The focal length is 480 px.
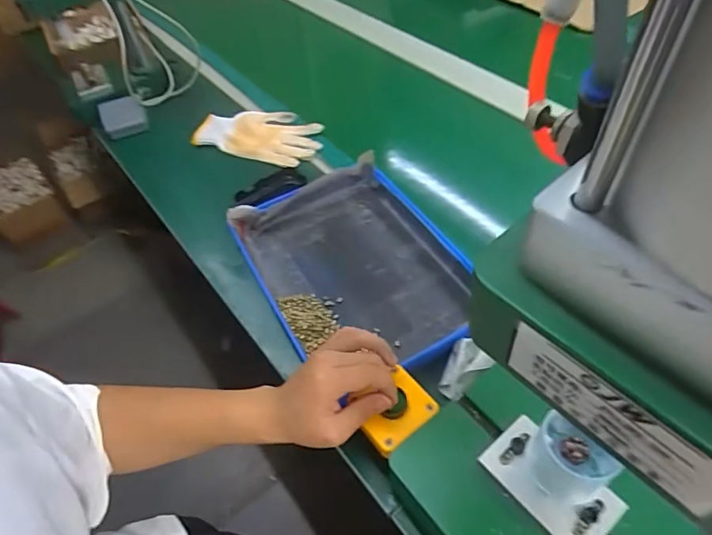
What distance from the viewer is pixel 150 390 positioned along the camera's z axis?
50.0cm

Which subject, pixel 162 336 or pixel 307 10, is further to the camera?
pixel 162 336

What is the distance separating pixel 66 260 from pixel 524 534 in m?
1.930

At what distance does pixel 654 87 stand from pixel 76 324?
1.769m

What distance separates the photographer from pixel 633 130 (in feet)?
0.427

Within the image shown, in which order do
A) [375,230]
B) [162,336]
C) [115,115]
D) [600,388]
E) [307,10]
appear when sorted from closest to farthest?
[600,388] → [375,230] → [115,115] → [307,10] → [162,336]

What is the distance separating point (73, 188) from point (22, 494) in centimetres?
178.6

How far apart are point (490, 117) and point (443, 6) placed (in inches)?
15.10

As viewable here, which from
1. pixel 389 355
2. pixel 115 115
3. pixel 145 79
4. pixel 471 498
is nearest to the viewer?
pixel 471 498

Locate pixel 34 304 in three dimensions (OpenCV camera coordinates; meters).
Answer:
(-1.083, 0.124, 1.607)

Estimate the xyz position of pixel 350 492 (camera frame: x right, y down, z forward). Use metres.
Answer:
(-0.013, 0.563, 1.195)

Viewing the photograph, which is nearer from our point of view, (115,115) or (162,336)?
(115,115)

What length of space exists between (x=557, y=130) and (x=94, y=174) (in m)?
1.957

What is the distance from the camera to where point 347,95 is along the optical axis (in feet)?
5.523

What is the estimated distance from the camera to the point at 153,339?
1518mm

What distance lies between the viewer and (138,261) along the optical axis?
1803mm

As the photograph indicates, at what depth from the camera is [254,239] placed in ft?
2.242

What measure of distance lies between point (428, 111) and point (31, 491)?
154.2 cm

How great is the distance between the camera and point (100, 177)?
1798 millimetres

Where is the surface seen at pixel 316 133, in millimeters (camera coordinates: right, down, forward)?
(-70, -239, 852)

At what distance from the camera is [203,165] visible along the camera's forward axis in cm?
86.2

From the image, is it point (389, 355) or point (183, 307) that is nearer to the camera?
point (389, 355)

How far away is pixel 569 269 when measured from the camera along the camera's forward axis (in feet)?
0.522
